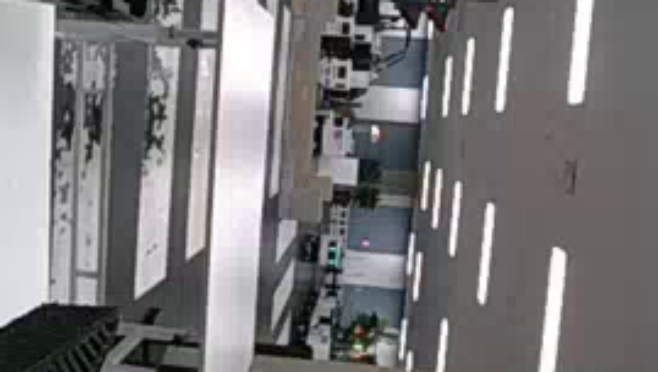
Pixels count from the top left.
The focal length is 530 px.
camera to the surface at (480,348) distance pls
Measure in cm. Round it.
664 cm.

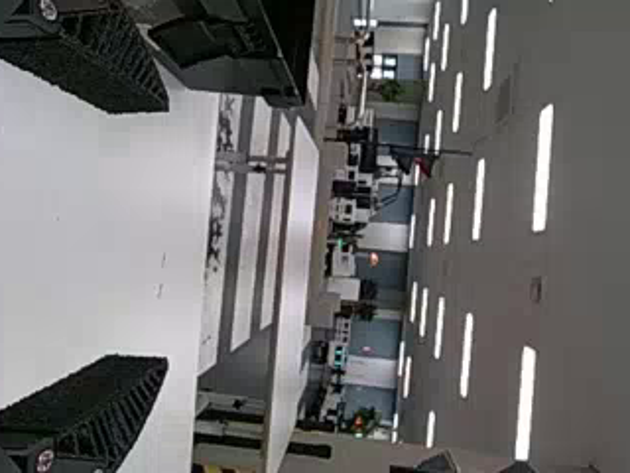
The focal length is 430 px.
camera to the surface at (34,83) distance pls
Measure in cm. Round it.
30 cm.

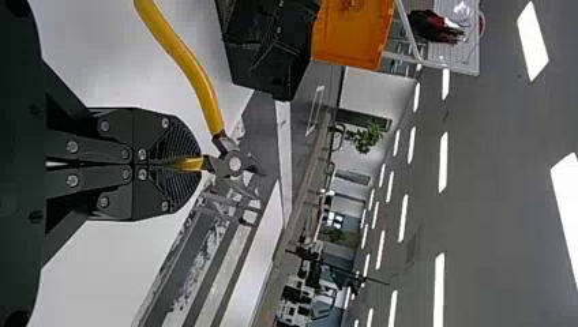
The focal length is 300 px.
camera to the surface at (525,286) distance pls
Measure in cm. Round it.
247 cm.

